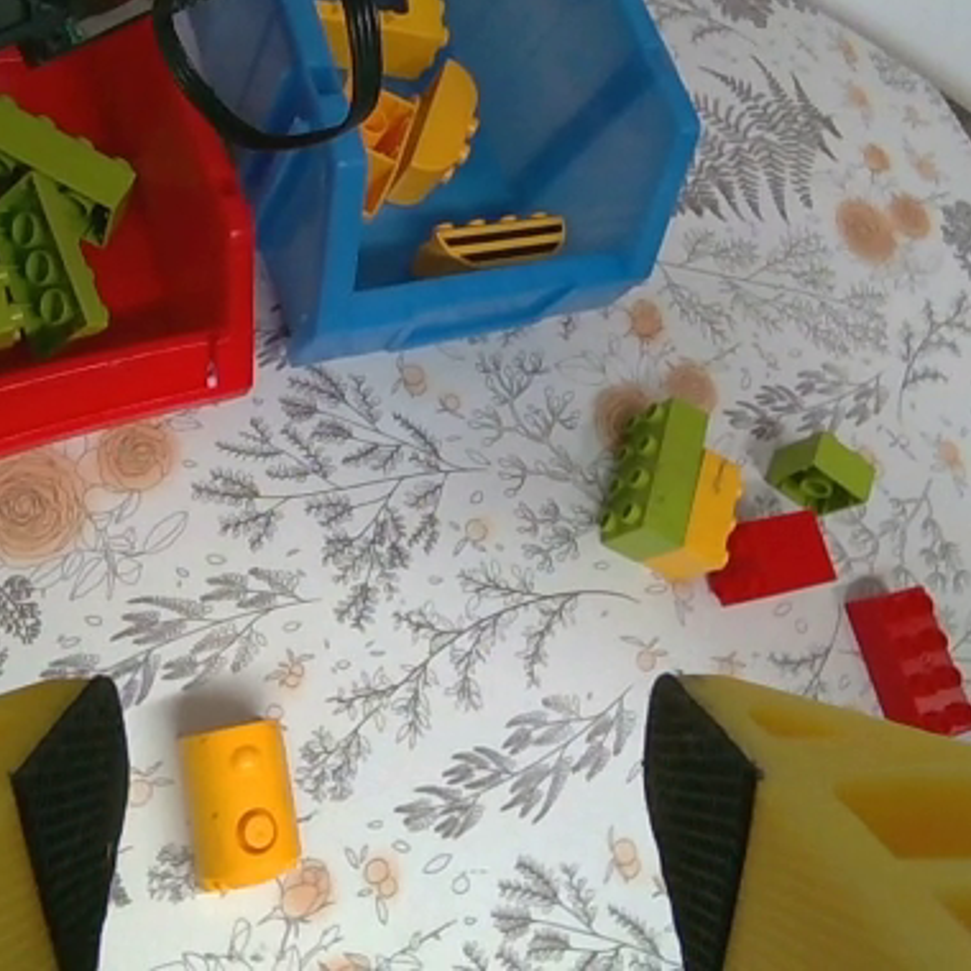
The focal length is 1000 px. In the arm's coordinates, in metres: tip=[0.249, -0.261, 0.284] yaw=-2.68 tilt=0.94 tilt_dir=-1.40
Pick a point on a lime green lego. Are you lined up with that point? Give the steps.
Lime green lego: pixel (826, 479)
Spot straight below the gripper: (83, 793)
Error right in the image ≈ 0.307 m
Error up in the image ≈ 0.129 m
Image right, in the arm's axes = (cos(yaw), sin(yaw)) = (cos(-2.68), sin(-2.68)) = (-0.895, -0.445)
Image up, in the arm's axes = (-sin(yaw), cos(yaw)) = (0.445, -0.895)
Move = error right · image right + error up · image up = 0.307 · (-0.895, -0.445) + 0.129 · (0.445, -0.895) = (-0.217, -0.252) m
Goal = tip + move = (0.249, -0.261) + (-0.217, -0.252) = (0.032, -0.513) m
Length of the move = √((-0.217)² + (-0.252)²) = 0.333 m
Lined up (within 0.02 m)? 0.333 ≥ 0.02, so no
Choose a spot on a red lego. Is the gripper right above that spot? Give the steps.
Red lego: pixel (916, 678)
Spot straight below the gripper: (83, 793)
Error right in the image ≈ 0.344 m
Error up in the image ≈ 0.045 m
Image right, in the arm's axes = (cos(yaw), sin(yaw)) = (cos(-2.68), sin(-2.68)) = (-0.895, -0.445)
Image up, in the arm's axes = (-sin(yaw), cos(yaw)) = (0.445, -0.895)
Move = error right · image right + error up · image up = 0.344 · (-0.895, -0.445) + 0.045 · (0.445, -0.895) = (-0.288, -0.193) m
Goal = tip + move = (0.249, -0.261) + (-0.288, -0.193) = (-0.039, -0.454) m
Length of the move = √((-0.288)² + (-0.193)²) = 0.347 m
Lined up (within 0.02 m)? 0.347 ≥ 0.02, so no
